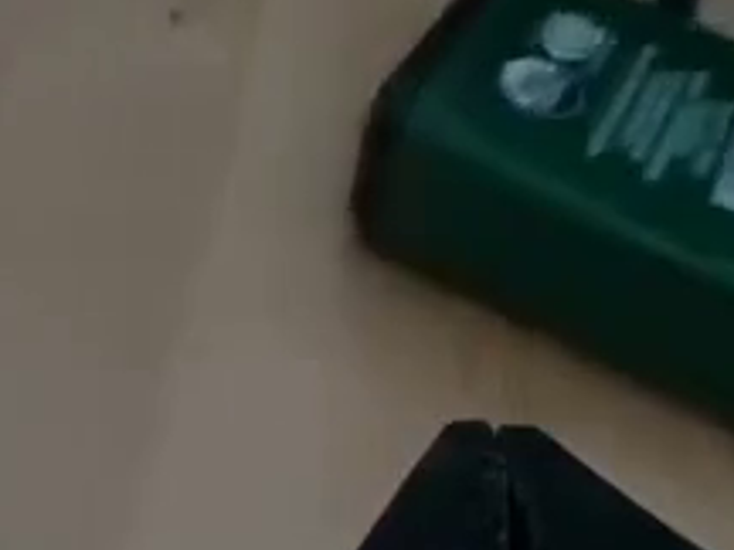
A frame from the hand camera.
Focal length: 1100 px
The distance between the lens and the tin @ (643, 188) is 16.1cm.
Along the camera's viewing axis, the spot at pixel (606, 35) is 18.5cm out.
Out of the spot at pixel (86, 8) and the spot at pixel (242, 364), closest to the camera is the spot at pixel (242, 364).
Depth comparison of the spot at pixel (76, 5) and the spot at pixel (613, 460): the farther is the spot at pixel (76, 5).
